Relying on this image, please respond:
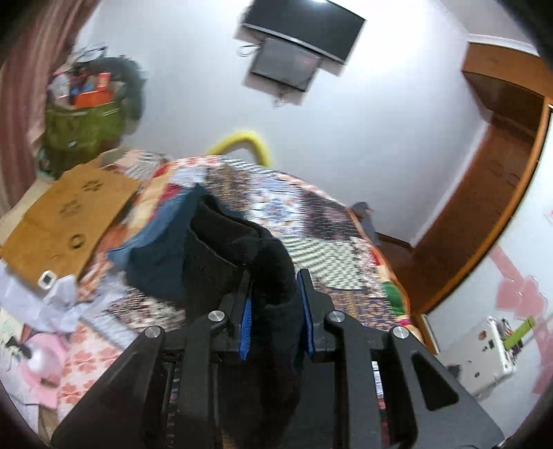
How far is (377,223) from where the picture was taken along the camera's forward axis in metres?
2.053

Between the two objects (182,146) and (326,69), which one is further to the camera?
(182,146)

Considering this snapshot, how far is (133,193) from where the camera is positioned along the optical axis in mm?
591

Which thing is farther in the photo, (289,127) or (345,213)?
(289,127)

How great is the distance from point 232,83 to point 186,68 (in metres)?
0.359

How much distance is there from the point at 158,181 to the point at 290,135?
3.553 feet

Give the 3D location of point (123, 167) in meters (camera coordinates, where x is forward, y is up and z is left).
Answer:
(0.692, 0.231, 0.641)

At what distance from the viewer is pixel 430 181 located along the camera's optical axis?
1763mm

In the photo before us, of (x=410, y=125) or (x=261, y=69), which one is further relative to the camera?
(x=410, y=125)

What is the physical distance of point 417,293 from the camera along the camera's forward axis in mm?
1634

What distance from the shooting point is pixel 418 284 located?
1.758 meters

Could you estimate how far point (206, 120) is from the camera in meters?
1.321

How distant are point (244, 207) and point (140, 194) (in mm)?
372

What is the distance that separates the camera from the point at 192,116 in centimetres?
129.0

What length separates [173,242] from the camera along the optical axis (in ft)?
1.440

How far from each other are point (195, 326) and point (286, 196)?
29.38 inches

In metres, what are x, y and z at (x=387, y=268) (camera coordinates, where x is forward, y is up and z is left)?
(0.668, -0.160, -0.387)

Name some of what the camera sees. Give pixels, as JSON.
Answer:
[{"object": "green basket", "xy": [83, 128]}]
